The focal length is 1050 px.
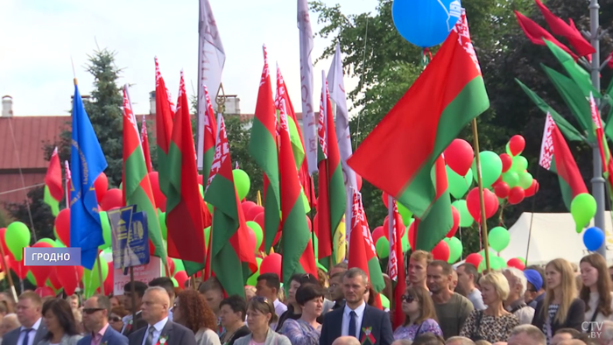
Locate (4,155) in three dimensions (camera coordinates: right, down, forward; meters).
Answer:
(-17.38, -0.98, 60.25)

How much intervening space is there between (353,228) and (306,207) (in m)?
2.72

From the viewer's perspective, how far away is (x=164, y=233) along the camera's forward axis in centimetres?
1535

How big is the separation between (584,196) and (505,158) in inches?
116

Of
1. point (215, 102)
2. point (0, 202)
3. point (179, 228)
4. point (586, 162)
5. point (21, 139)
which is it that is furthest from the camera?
point (21, 139)

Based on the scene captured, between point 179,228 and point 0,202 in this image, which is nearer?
point 179,228

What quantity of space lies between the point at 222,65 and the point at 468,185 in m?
5.60

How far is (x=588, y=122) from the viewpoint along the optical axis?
757 inches

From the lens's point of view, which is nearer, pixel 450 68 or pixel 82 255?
pixel 450 68

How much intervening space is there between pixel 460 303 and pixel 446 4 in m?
3.66

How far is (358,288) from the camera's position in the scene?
7766mm

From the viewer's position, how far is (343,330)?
308 inches

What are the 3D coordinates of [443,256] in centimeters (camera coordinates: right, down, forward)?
(210, 128, 1602)

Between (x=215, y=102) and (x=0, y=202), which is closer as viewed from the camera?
(x=215, y=102)

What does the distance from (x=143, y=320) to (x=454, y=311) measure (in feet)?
9.13

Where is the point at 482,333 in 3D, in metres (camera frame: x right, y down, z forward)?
(1.29, 1.17, 7.62)

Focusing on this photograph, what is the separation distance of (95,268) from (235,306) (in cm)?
821

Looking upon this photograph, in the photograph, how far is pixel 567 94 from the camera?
19812 millimetres

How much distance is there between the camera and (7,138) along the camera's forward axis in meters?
60.9

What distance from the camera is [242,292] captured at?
1115cm

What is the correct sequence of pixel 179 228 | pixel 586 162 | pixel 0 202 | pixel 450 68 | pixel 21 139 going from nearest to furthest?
1. pixel 450 68
2. pixel 179 228
3. pixel 586 162
4. pixel 0 202
5. pixel 21 139

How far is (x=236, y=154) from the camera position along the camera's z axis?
104 feet

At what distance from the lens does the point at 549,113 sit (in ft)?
55.9
